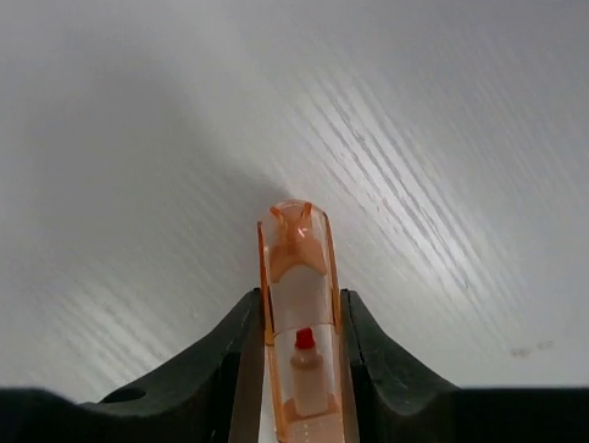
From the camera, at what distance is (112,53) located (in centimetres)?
15.3

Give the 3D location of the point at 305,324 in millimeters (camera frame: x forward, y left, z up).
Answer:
(144, -3, -31)

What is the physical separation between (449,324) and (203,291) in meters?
0.092

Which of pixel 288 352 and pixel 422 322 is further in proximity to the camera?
pixel 422 322

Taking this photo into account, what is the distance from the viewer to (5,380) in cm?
16.8

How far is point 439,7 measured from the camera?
158mm

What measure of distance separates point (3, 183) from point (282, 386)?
0.358 feet

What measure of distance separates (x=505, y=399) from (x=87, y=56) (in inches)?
6.16

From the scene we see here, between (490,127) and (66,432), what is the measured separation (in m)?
0.163

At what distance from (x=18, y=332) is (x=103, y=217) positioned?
0.050 meters

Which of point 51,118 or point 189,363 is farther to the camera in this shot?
point 51,118

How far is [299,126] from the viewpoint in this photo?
0.161 m

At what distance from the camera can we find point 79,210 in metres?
0.160

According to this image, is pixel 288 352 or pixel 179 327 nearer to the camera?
pixel 288 352

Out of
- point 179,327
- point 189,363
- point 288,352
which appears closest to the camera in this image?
point 189,363

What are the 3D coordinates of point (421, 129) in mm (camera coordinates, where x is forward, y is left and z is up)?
(165, -44, 31)

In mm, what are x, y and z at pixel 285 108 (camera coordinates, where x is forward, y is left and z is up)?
(160, 3, 37)

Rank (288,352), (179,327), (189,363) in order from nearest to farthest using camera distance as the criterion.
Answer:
(189,363)
(288,352)
(179,327)

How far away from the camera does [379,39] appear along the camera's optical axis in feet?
0.520

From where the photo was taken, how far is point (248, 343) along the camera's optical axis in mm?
104

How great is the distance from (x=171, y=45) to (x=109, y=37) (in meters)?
0.019

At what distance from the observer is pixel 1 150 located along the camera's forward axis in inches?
6.11

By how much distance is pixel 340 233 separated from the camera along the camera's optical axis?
0.553 feet
